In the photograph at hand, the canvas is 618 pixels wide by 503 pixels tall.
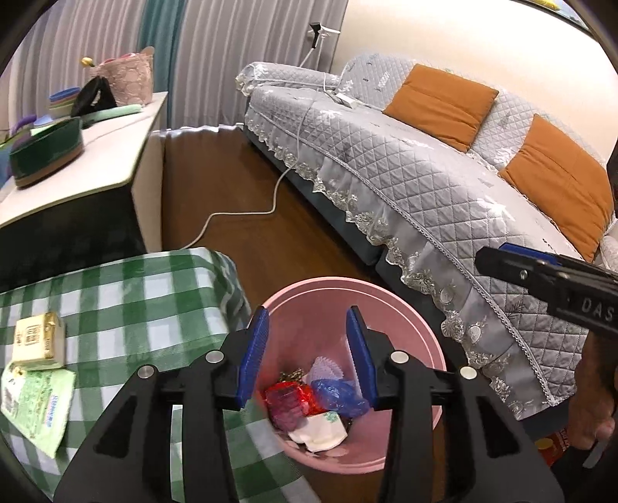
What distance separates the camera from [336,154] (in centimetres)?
67.9

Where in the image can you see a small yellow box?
(39, 341)

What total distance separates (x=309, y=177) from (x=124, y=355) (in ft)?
2.602

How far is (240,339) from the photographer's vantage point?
8.8 centimetres

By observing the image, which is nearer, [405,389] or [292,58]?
[405,389]

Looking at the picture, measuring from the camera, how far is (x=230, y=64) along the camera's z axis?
4.600 ft

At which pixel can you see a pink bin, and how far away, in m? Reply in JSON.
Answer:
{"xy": [409, 309], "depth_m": 0.302}

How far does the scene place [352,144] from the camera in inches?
24.13

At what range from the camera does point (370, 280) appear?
2.384 feet

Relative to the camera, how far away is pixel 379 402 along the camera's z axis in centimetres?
6.3

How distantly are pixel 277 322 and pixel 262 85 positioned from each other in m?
1.472

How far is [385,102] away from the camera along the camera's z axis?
1.163 metres

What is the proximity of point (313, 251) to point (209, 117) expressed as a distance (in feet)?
5.507

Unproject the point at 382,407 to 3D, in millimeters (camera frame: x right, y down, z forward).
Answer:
(24, 51, 63)

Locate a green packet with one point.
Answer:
(37, 406)

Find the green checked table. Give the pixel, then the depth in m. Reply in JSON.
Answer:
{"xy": [115, 293], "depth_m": 0.184}

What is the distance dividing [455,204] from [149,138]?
0.592 meters

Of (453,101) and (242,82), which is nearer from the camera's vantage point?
(453,101)

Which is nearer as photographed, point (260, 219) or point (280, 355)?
point (280, 355)

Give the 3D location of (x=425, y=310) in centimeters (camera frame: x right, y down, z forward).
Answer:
(29.3, 14.6, 53.6)

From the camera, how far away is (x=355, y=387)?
0.365 meters
